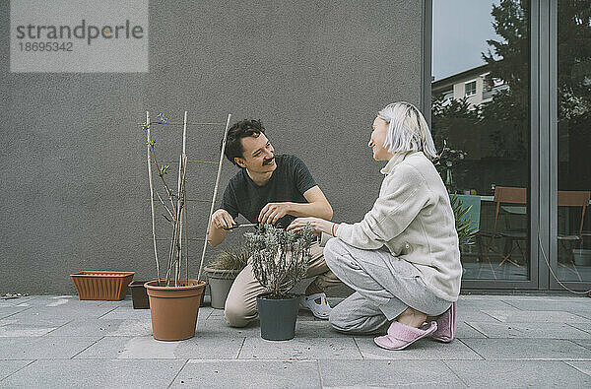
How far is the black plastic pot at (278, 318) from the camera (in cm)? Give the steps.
Edges: (276, 298), (276, 341)
Actual span ≈ 19.7 cm
Span in pixels = 341 - 298 = 43 px
Focal length ≈ 580 px
Depth = focal length × actual span / span in pixels = 580 × 19.7 / 43 = 265.7 cm
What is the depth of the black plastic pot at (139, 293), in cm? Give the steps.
Edges: (137, 280), (141, 309)
Actual span ≈ 17.5 cm
Span in pixels = √((141 - 137)² + (309 - 280)²) = 29 px
Depth = focal length × actual span / span in pixels = 580 × 17.5 / 29 = 350.0 cm
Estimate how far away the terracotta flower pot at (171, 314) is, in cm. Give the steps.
Edges: (174, 279), (174, 341)
Actual span ≈ 27.8 cm
Span in pixels = 341 - 279 = 62 px
Depth = focal length × actual span / span in pixels = 580 × 27.8 / 62 = 260.1 cm
